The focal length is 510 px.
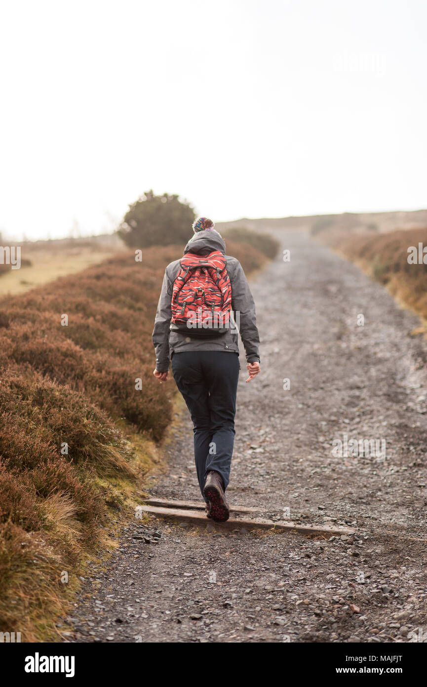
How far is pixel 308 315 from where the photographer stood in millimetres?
14797

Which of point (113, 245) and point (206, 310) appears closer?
point (206, 310)

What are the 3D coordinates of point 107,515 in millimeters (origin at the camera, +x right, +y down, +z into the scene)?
(-903, 1466, 4340)

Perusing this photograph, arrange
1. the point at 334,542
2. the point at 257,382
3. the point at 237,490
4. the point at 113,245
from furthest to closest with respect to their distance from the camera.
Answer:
1. the point at 113,245
2. the point at 257,382
3. the point at 237,490
4. the point at 334,542

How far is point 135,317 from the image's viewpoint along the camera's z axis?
33.2 feet

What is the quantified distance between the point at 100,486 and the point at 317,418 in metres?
4.03

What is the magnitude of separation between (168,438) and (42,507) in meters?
3.35

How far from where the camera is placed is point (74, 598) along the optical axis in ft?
10.4

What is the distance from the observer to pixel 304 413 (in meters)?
7.89

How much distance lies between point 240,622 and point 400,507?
7.84 ft

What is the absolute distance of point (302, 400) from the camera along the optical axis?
8508mm

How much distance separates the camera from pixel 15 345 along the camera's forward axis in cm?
644

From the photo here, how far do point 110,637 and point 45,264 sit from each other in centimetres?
2283

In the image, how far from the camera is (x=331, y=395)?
28.4ft

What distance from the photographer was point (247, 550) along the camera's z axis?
4066 mm

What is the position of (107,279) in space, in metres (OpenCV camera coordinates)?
(-2.72, -1.65, 13.02)

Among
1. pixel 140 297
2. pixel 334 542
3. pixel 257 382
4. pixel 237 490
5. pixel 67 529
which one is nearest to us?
pixel 67 529

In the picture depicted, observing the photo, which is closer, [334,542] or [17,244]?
[334,542]

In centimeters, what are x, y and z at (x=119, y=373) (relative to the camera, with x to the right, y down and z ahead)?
(-124, 40, 669)

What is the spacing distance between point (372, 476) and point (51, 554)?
152 inches

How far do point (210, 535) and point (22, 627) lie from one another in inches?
76.3

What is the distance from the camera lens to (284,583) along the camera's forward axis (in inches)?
142
